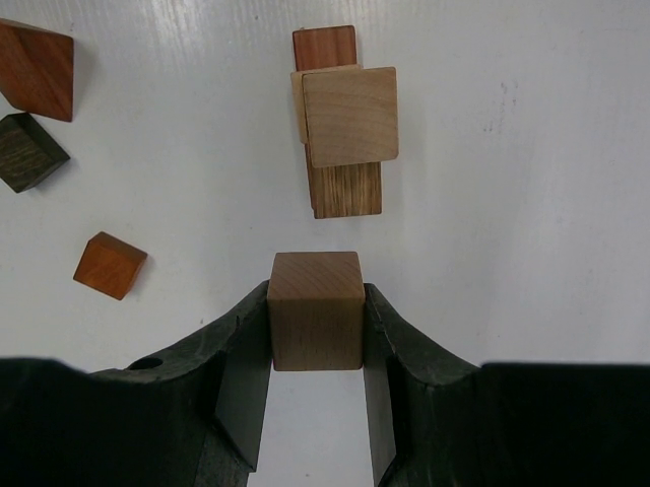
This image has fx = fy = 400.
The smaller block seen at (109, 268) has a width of 32mm.
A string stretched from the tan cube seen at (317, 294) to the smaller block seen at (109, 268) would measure 163mm.
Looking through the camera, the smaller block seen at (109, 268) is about 228mm away.
